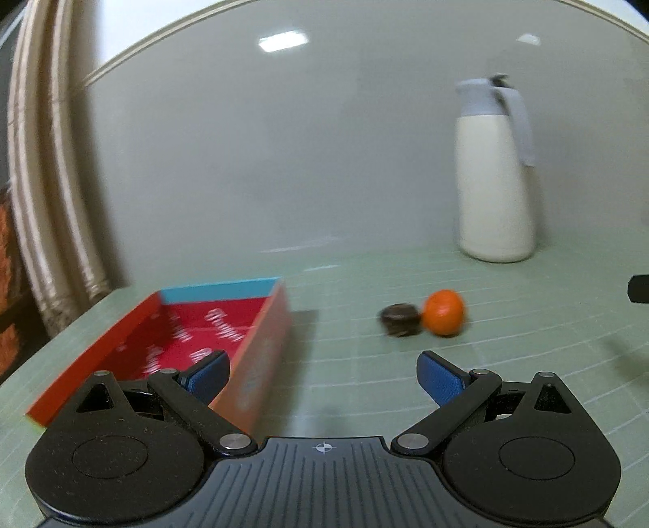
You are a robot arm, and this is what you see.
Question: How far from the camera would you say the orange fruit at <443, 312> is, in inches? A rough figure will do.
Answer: Its depth is about 10 in.

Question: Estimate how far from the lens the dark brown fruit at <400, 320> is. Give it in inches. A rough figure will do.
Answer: 10 in.

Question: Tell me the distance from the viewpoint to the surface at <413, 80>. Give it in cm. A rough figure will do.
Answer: The camera is 41 cm from the surface at <413, 80>.

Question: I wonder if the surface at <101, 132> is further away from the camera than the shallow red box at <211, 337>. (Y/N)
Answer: Y

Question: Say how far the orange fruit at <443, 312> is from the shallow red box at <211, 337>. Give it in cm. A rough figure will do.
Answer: They're about 24 cm apart.

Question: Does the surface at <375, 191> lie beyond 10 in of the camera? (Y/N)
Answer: Y

